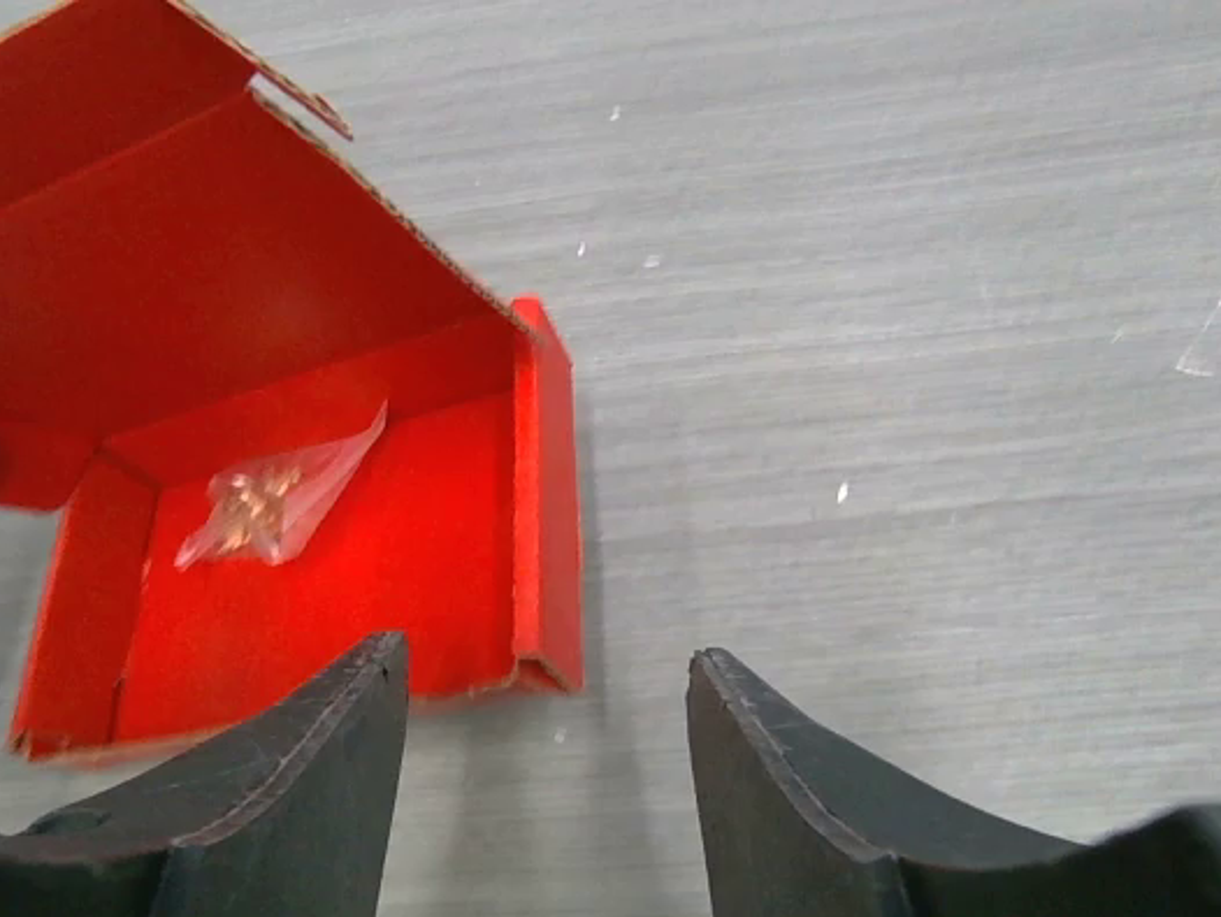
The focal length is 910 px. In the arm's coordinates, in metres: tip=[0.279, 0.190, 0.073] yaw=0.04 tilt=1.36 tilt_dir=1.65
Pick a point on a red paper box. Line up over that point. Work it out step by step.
Red paper box: pixel (84, 237)
Spot straight below the gripper: (555, 689)
Error right in the image: about -0.073 m
Error up in the image: about 0.064 m
Image right, in the arm's axes = (cos(yaw), sin(yaw)) = (cos(0.04), sin(0.04)) = (0.999, 0.040)
Image up, in the arm's axes = (-sin(yaw), cos(yaw)) = (-0.040, 0.999)
Move = error right * image right + error up * image up = -0.073 * (0.999, 0.040) + 0.064 * (-0.040, 0.999) = (-0.075, 0.061) m
Goal = tip + move = (0.279, 0.190) + (-0.075, 0.061) = (0.204, 0.251) m
Distance to move = sqrt((-0.075)^2 + 0.061^2) = 0.097 m
Lined up already (within 0.02 m)? 0.097 >= 0.02, so no
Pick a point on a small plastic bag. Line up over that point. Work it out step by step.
Small plastic bag: pixel (270, 500)
Spot straight below the gripper: (555, 689)
Error right in the image: about -0.076 m
Error up in the image: about 0.061 m
Image right, in the arm's axes = (cos(yaw), sin(yaw)) = (cos(0.04), sin(0.04)) = (0.999, 0.040)
Image up, in the arm's axes = (-sin(yaw), cos(yaw)) = (-0.040, 0.999)
Move = error right * image right + error up * image up = -0.076 * (0.999, 0.040) + 0.061 * (-0.040, 0.999) = (-0.078, 0.058) m
Goal = tip + move = (0.279, 0.190) + (-0.078, 0.058) = (0.201, 0.248) m
Distance to move = sqrt((-0.078)^2 + 0.058^2) = 0.097 m
Lined up already (within 0.02 m)? 0.097 >= 0.02, so no
